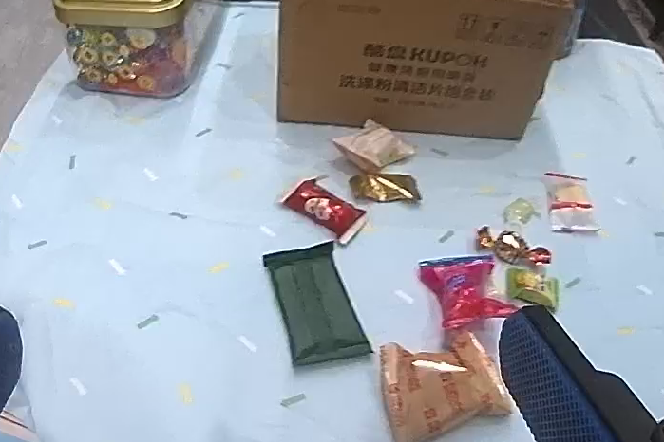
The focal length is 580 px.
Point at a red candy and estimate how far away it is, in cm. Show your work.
Pixel: (322, 209)
Edge pixels: (293, 189), (355, 227)
Size in pixels = √((355 − 293)² + (227 − 189)²) = 73 px
Actual size ≈ 5.6 cm
Distance = focal length × actual size ÷ size in pixels = 580 × 5.6 ÷ 73 = 44.5 cm
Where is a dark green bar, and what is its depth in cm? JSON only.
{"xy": [317, 303], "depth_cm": 38.6}
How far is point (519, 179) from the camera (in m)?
0.477
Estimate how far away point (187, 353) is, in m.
0.366
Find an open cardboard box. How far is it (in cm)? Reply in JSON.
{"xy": [415, 27], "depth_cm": 43.5}
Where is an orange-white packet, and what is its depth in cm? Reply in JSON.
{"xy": [439, 392], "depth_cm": 31.3}
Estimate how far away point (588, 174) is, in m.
0.479
